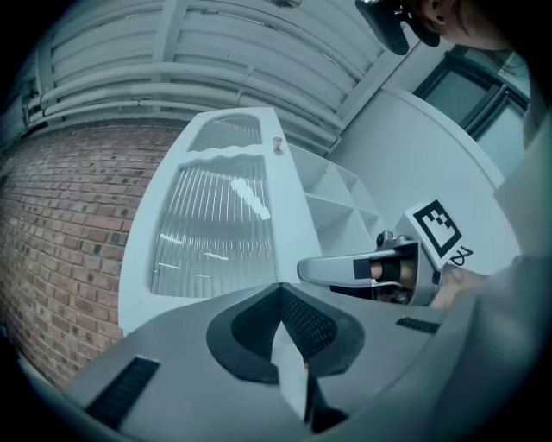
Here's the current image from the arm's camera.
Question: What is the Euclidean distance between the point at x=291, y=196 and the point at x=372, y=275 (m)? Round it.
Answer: The distance of the point at x=291, y=196 from the point at x=372, y=275 is about 0.14m.

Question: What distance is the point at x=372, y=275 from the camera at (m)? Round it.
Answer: The z-distance from the camera to the point at x=372, y=275 is 0.10m.

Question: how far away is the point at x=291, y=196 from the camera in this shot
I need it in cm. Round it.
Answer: The point at x=291, y=196 lies at roughly 19cm from the camera.

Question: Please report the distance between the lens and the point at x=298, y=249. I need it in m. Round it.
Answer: The point at x=298, y=249 sits 0.16m from the camera.

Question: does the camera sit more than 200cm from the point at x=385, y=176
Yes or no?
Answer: no

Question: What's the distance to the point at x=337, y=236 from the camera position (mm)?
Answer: The point at x=337, y=236 is at a depth of 583mm.

